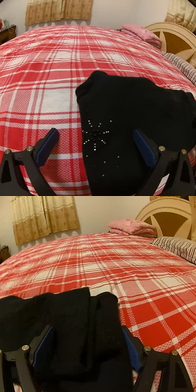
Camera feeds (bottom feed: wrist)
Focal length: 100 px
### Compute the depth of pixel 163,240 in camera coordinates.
56 cm

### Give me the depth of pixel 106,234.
105 cm

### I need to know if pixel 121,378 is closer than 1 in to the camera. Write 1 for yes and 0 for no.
0

